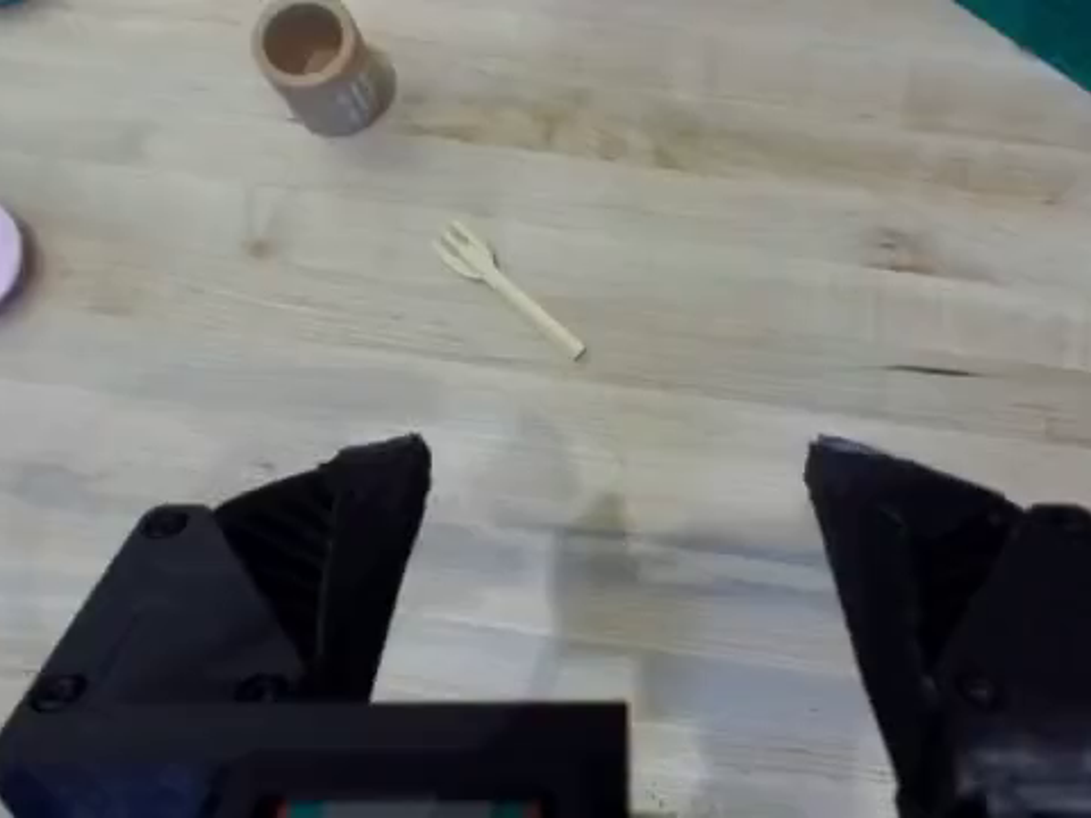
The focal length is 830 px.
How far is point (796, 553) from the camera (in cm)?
47.3
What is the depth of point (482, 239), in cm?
50.0
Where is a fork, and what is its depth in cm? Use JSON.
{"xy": [510, 282], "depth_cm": 49.2}
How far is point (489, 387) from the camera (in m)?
0.49
